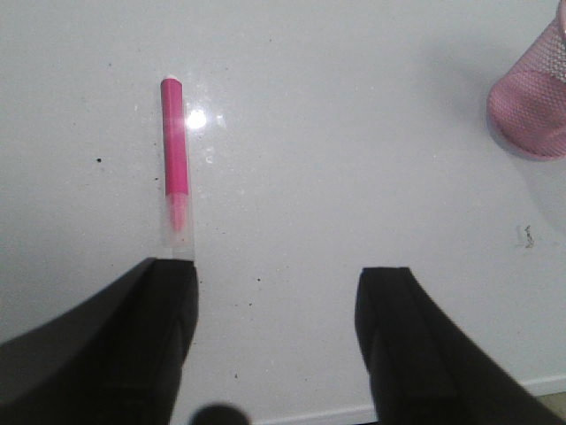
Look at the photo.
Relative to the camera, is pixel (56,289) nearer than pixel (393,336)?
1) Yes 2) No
2) No
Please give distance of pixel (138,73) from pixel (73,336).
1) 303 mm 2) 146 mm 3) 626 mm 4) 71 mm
1) 303 mm
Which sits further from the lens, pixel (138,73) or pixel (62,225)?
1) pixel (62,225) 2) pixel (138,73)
2) pixel (138,73)
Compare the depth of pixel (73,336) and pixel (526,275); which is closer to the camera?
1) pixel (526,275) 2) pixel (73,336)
2) pixel (73,336)
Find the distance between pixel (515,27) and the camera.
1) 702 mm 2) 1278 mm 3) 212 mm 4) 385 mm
4) 385 mm
